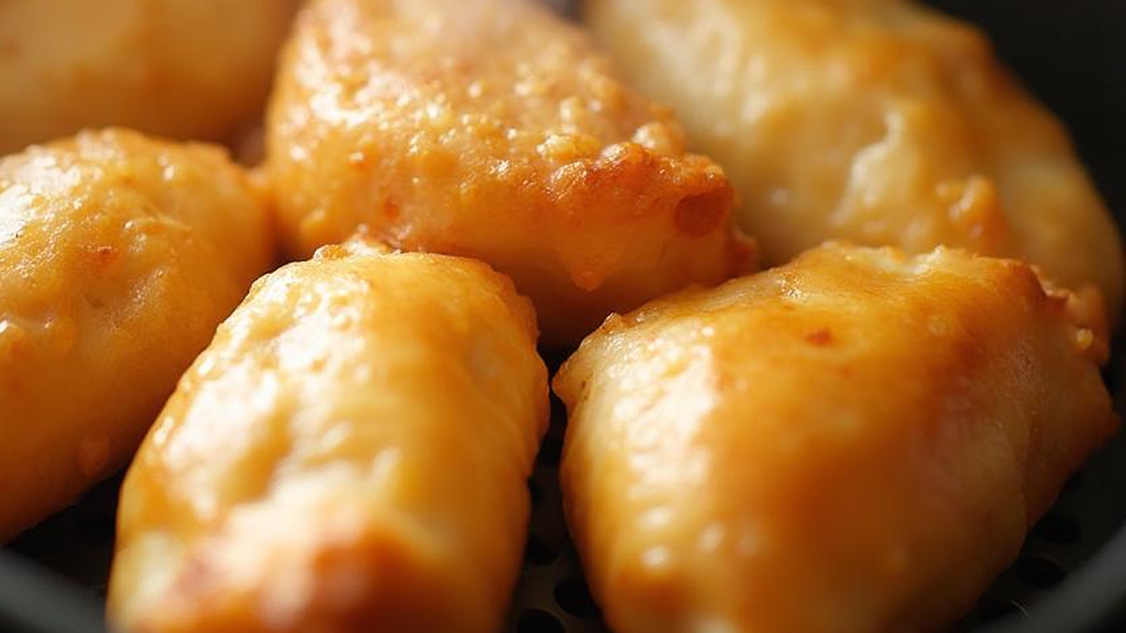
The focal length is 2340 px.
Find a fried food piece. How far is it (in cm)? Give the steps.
Position in the image: (817, 469)
Edges: (596, 598), (1083, 311)
Apparent size = √((1083 − 596)² + (598 − 311)²) = 565 px
Real size ≈ 7.5 cm
Depth = focal length × real size ÷ apparent size = 2340 × 7.5 ÷ 565 = 31.1 cm
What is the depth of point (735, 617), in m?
0.291
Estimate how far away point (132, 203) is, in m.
0.358
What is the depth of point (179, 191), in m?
0.367
